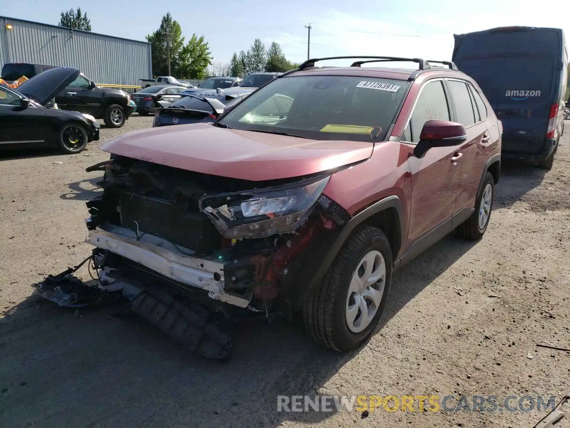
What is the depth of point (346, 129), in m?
3.443
